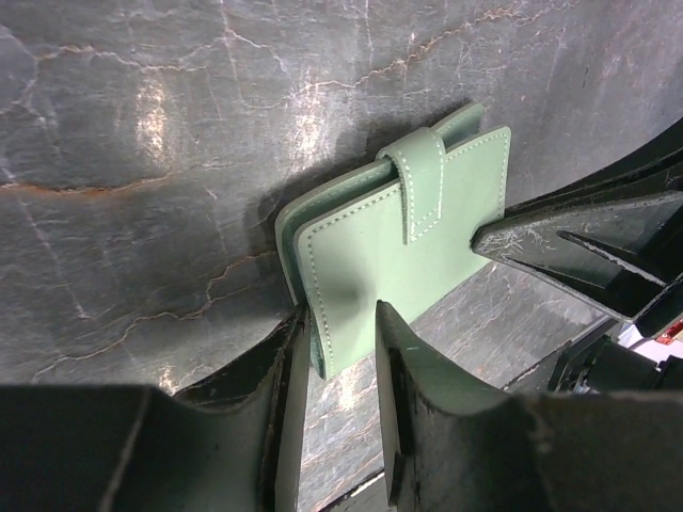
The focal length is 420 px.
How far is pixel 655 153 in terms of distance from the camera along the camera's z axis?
6.86 inches

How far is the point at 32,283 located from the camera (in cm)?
9.4

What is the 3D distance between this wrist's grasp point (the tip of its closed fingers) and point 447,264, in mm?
61

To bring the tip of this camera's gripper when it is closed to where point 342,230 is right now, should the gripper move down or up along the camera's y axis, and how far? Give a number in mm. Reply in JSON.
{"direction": "up", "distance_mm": 28}

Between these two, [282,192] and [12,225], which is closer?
[12,225]

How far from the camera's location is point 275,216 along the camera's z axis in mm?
131

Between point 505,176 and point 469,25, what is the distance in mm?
63

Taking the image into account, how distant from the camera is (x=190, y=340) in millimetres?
128

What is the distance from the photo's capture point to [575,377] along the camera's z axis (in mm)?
468

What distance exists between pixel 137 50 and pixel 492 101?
14.6 cm

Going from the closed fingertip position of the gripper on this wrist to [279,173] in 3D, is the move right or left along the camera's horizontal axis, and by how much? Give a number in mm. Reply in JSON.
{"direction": "left", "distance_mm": 19}

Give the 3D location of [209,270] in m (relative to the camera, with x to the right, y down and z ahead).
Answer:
(-0.041, 0.004, 0.123)

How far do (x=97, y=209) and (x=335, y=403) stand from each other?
0.446ft

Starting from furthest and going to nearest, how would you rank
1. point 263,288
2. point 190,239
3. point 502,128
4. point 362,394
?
point 362,394 → point 502,128 → point 263,288 → point 190,239

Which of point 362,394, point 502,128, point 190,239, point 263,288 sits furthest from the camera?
point 362,394

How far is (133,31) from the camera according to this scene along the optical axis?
0.290 ft

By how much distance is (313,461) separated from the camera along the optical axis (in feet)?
0.657

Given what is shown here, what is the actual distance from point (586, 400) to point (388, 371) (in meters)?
0.067

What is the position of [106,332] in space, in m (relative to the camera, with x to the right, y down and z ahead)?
(-0.064, 0.020, 0.109)

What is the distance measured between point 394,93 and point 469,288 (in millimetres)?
131

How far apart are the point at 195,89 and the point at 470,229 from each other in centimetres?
12.8

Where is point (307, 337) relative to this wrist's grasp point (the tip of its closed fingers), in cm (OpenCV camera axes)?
(-1.1, 0.6, -1.6)

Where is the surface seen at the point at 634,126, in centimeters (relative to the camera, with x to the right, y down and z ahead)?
(22.1, -10.1, 31.9)

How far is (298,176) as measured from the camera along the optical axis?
0.429 ft

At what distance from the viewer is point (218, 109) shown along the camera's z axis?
107 mm

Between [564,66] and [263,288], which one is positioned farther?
[564,66]
